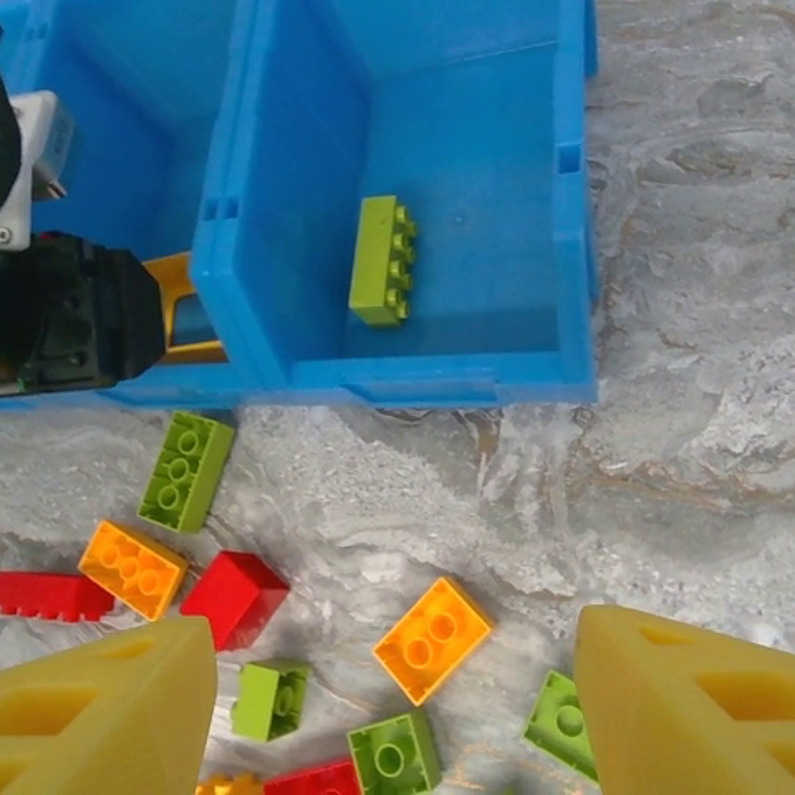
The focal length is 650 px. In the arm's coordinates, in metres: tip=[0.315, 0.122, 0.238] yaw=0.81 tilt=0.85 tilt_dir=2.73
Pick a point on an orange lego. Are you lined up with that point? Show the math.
Orange lego: pixel (431, 641)
Where the gripper would land if lowered vertically: (573, 630)
Error right in the image ~ -0.059 m
Error up in the image ~ -0.003 m
Image right, in the arm's axes = (cos(yaw), sin(yaw)) = (cos(0.81), sin(0.81)) = (0.689, 0.724)
Image up, in the arm's axes = (-sin(yaw), cos(yaw)) = (-0.724, 0.689)
Move = error right * image right + error up * image up = -0.059 * (0.689, 0.724) + (-0.003) * (-0.724, 0.689) = (-0.038, -0.045) m
Target = tip + move = (0.315, 0.122) + (-0.038, -0.045) = (0.277, 0.077) m
Length of the move = sqrt((-0.038)**2 + (-0.045)**2) = 0.059 m
Lined up (within 0.02 m)? 0.059 >= 0.02, so no
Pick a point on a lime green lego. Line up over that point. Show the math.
Lime green lego: pixel (385, 257)
Where the gripper would land if lowered vertically: (573, 630)
Error right in the image ~ -0.069 m
Error up in the image ~ 0.184 m
Image right, in the arm's axes = (cos(yaw), sin(yaw)) = (cos(0.81), sin(0.81)) = (0.689, 0.724)
Image up, in the arm's axes = (-sin(yaw), cos(yaw)) = (-0.724, 0.689)
Move = error right * image right + error up * image up = -0.069 * (0.689, 0.724) + 0.184 * (-0.724, 0.689) = (-0.181, 0.077) m
Target = tip + move = (0.315, 0.122) + (-0.181, 0.077) = (0.134, 0.199) m
Length of the move = sqrt((-0.181)**2 + 0.077**2) = 0.197 m
Lined up to begin with (within 0.02 m)? 0.197 >= 0.02, so no
